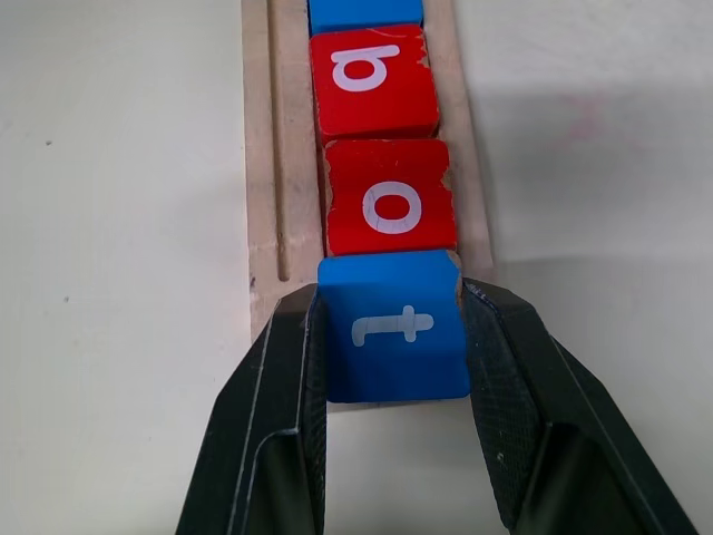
1. camera to the wooden tray at (264, 167) distance pls
(in millimetres) No need to be exact. Digits only.
129
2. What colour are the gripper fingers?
The gripper fingers are black.
3. Depth reading at the spot at (226, 27) in millimetres? No need to be exact. Digits only.
146
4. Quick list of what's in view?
Lettered blocks, wooden holder, gripper fingers, pale surface
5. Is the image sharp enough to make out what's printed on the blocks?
Yes, letters are readable
